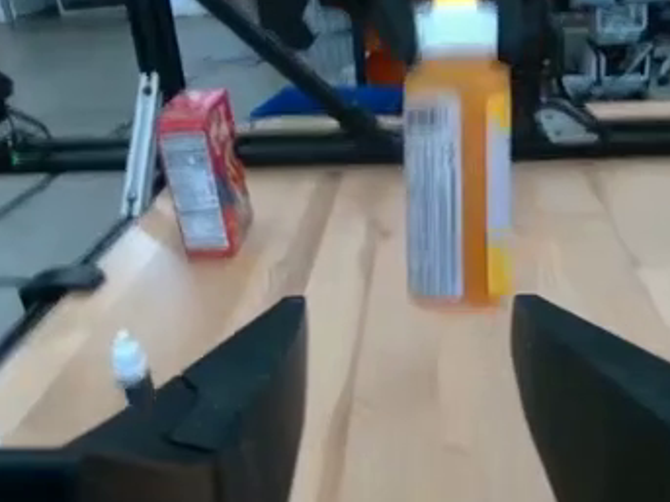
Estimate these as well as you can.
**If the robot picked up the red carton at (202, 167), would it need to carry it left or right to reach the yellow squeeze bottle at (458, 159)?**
right

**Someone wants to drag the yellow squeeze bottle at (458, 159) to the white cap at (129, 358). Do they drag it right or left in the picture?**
left

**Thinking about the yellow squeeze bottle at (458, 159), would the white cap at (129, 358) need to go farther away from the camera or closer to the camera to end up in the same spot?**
closer

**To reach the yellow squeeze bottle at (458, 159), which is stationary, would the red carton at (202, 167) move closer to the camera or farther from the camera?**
closer

